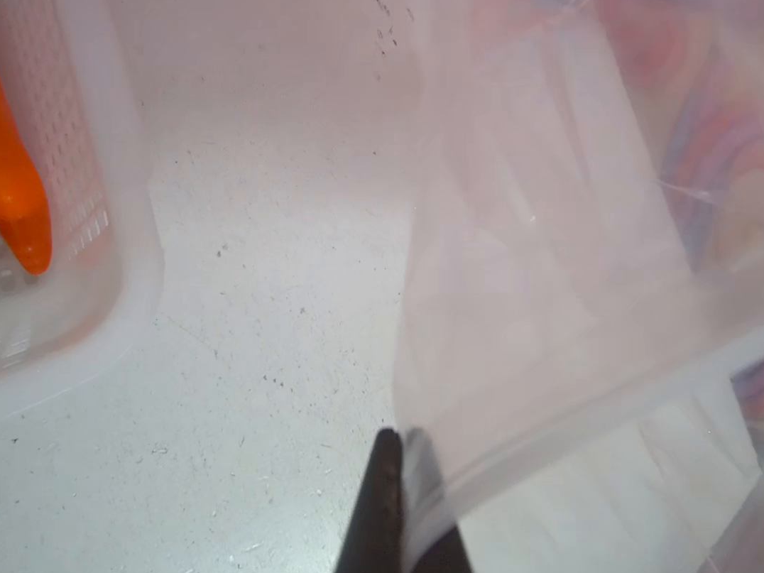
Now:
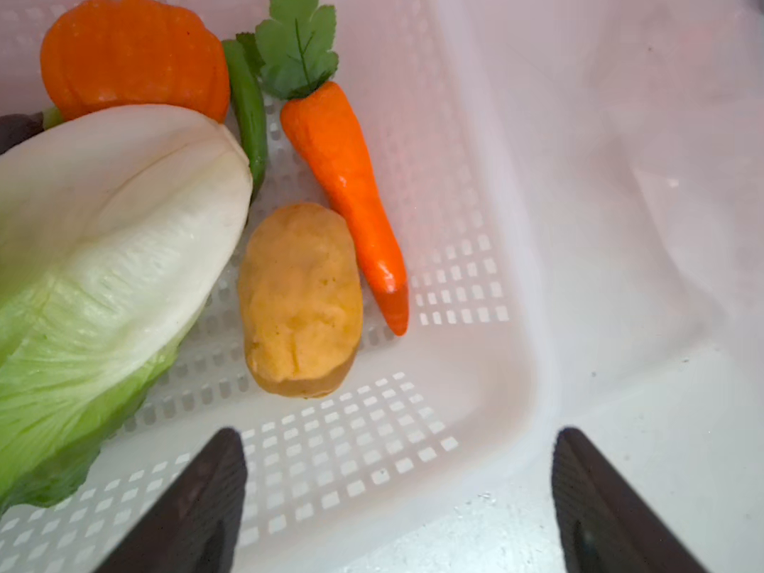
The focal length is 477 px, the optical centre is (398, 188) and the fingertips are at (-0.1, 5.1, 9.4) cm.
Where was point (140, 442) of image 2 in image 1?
out of view
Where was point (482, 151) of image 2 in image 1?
[76, 32]
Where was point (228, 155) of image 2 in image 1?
out of view
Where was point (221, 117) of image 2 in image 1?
out of view
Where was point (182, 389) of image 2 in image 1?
out of view
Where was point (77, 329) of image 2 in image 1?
out of view
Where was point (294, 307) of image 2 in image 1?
out of view
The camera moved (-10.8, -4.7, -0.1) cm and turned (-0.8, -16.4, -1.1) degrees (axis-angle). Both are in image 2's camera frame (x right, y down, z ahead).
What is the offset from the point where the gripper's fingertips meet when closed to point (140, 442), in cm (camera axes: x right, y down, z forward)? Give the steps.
Match in image 1: out of view, so can't triangulate
Estimated depth ≈ 24.6 cm
Right of the camera ≈ -13.3 cm
Down from the camera ≈ 12.3 cm
From the fingertips = (right, down, depth) - fingertips = (-13.3, 12.3, 24.6) - (-0.1, 5.1, 9.4) = (-13.2, 7.2, 15.2) cm
Between the fingers? no
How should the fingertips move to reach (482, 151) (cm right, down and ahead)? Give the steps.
Match in image 1: (76, 32)
Lens distortion: small
Corrected for the turn = (76, 32) rotated by (0.8, 16.4, 1.1) degrees = (248, 41)
Parallax in x = 248 - 482 = -234 px
Pixels from centre = 248 - 398 = -150 px
Depth = (focal length × move right - pixels from centre × move ahead) / parallax = (477 × (-10.8) - (-150) × (-0.1)) / (-234) = (-5151.6 - 15) / (-234) = -5166.6 / (-234) = 22.1 cm
Right of the camera = (x - centre x) × depth / focal length = (482 - 398) × 22.1 / 477 = 3.9 cm
Down from the camera = (y - centre y) × depth / focal length = (151 - 188) × 22.1 / 477 = -1.7 cm
From the fingertips = (right, down, depth) - fingertips = (3.9, -1.7, 22.1) - (-0.1, 5.1, 9.4) = (4.0, -6.8, 12.7) cm
Between the fingers? no
